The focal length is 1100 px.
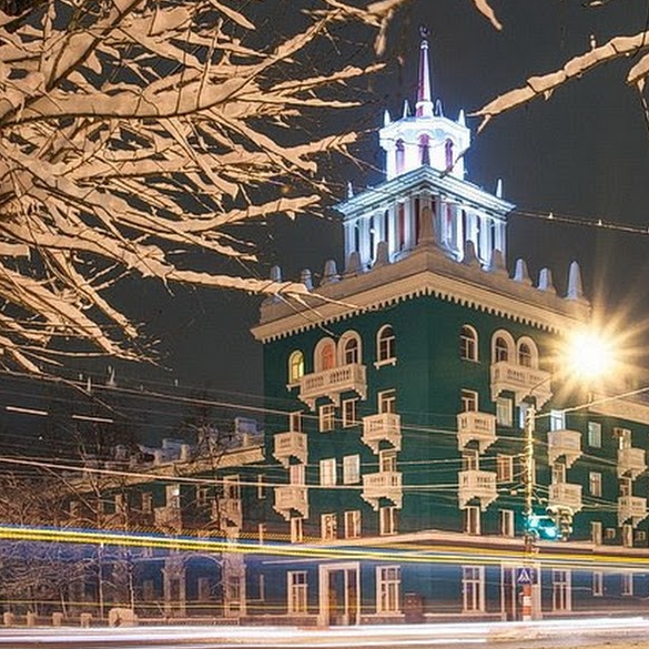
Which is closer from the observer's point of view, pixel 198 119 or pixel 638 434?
pixel 198 119

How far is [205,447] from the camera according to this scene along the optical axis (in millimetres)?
52271

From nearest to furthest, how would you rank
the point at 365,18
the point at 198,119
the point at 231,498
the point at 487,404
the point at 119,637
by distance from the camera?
the point at 365,18 < the point at 198,119 < the point at 119,637 < the point at 487,404 < the point at 231,498

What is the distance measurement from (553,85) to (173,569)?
50.5 metres

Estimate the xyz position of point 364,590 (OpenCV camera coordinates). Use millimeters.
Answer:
(1575, 10505, 43414)

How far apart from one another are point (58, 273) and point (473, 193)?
43434mm

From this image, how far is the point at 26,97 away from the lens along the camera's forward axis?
562 cm

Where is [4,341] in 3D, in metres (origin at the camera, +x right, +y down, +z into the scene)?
(-2.29, 0.12, 7.91)

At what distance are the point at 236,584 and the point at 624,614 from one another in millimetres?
17595

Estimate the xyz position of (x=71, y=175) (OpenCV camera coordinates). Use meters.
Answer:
(-1.62, -0.95, 7.06)

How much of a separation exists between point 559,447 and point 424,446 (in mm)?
8433

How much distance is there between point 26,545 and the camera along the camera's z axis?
4815 cm

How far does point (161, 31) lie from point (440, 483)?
36.8m

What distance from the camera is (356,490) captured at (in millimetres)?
44333

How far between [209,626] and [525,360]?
1710 centimetres

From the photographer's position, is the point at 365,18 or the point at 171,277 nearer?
the point at 365,18

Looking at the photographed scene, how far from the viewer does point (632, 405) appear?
54.7m

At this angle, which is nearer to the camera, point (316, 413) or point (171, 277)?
point (171, 277)

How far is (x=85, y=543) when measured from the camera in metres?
42.7

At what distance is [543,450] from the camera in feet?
155

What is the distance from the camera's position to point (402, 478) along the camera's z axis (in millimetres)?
42345

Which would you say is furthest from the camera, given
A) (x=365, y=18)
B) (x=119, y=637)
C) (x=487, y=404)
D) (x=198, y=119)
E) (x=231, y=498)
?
(x=231, y=498)

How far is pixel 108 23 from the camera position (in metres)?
5.32
